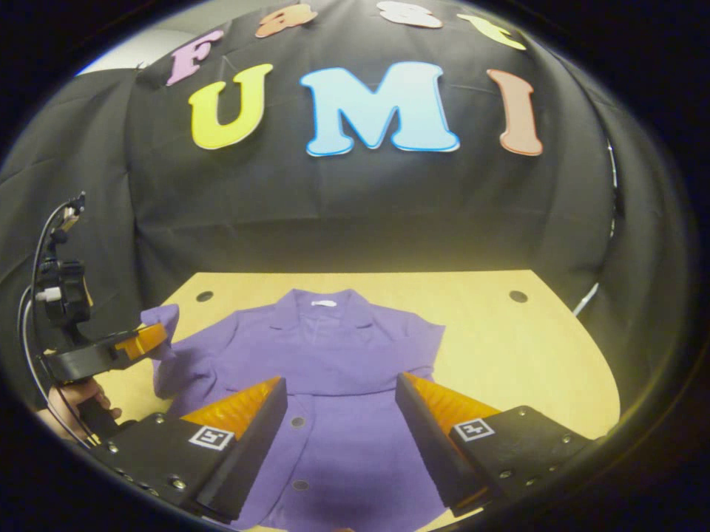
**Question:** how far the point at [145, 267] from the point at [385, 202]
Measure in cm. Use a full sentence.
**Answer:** The Euclidean distance from the point at [145, 267] to the point at [385, 202] measures 98.3 centimeters.

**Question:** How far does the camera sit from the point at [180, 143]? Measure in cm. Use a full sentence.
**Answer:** Along the camera's viewing axis, the point at [180, 143] is 50.5 centimeters out.

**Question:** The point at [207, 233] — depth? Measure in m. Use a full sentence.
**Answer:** The depth of the point at [207, 233] is 0.646 meters.

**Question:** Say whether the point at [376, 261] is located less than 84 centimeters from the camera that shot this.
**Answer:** yep

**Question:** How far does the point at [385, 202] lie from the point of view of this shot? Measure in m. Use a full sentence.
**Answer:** Looking through the camera, the point at [385, 202] is about 0.547 meters away.

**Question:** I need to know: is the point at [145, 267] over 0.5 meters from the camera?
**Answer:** yep

